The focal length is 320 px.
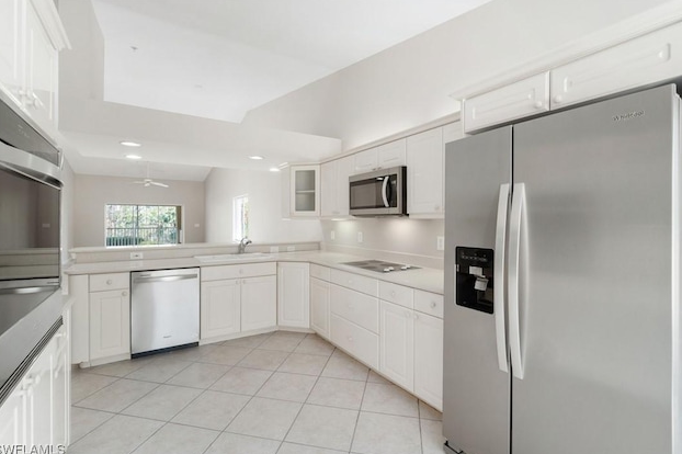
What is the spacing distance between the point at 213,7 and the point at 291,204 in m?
2.20

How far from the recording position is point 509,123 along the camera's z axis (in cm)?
171

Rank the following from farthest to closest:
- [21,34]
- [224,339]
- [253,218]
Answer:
1. [253,218]
2. [224,339]
3. [21,34]

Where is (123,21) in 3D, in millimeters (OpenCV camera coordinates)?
(-2114, -1995, 3122)

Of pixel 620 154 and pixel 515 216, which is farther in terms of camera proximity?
pixel 515 216

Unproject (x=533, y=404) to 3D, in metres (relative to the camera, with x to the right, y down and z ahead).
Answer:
(0.84, 0.78, 1.40)

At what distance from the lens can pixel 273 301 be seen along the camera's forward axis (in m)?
3.82

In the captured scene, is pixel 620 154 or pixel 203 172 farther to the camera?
pixel 203 172

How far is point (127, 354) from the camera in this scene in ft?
9.96

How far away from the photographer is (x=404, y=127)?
343 centimetres

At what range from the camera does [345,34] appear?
10.8 ft

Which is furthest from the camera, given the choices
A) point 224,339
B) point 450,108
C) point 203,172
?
point 203,172

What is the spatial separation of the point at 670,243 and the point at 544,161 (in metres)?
0.51

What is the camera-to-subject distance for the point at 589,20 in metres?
2.06

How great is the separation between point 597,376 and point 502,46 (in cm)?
240

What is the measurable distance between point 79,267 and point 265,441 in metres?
2.45

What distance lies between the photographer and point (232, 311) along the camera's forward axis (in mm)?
3563

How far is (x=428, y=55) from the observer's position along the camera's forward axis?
3126 millimetres

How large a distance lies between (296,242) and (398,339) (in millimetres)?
2392

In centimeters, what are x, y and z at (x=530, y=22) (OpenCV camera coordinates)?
(138, -149, 236)

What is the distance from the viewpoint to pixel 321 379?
270cm

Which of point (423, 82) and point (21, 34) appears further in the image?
point (423, 82)

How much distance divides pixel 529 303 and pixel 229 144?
3236 mm
